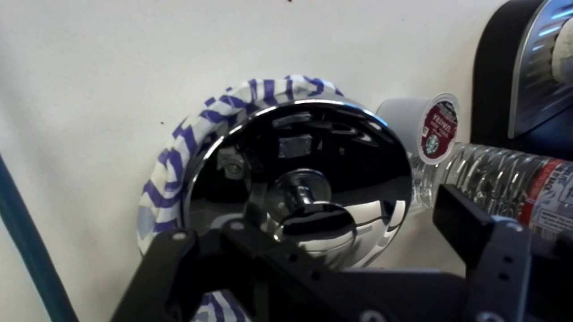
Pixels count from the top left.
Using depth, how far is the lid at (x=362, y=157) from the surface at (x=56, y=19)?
0.155 m

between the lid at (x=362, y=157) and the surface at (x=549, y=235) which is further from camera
the surface at (x=549, y=235)

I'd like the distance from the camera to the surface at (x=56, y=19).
0.141 m

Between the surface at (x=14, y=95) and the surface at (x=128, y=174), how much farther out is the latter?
0.033 m

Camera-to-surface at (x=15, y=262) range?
0.156 m

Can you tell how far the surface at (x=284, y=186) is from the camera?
0.168 m

